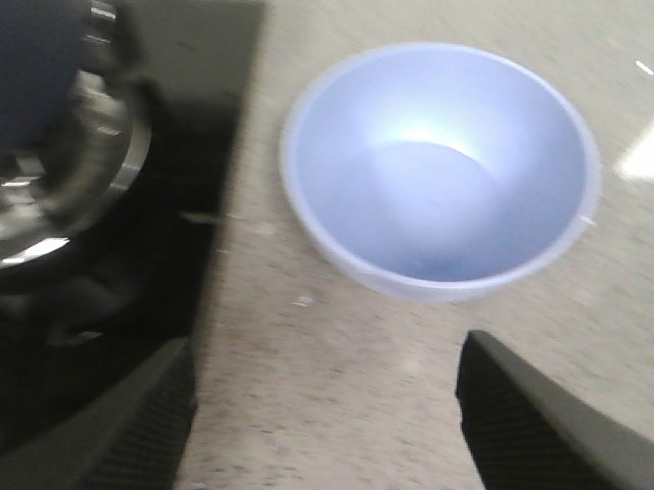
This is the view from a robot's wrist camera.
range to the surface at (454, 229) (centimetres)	29.8
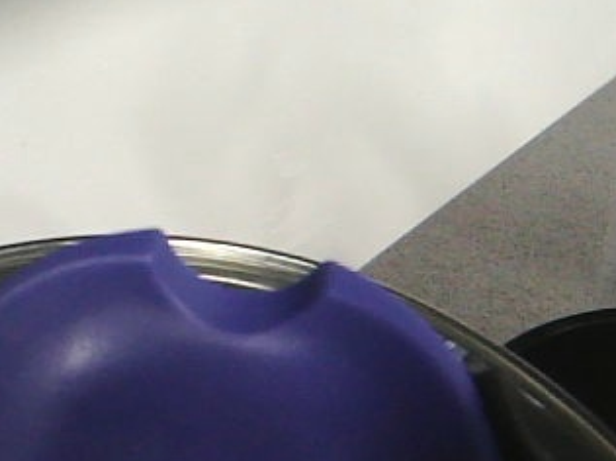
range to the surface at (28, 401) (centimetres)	9.3
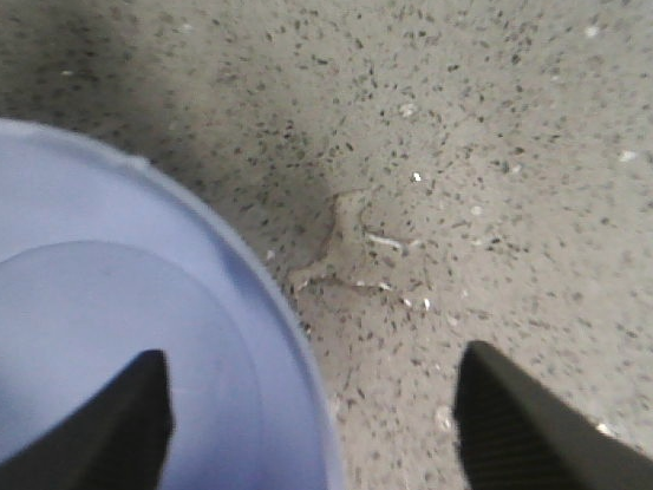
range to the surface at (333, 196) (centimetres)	18.4
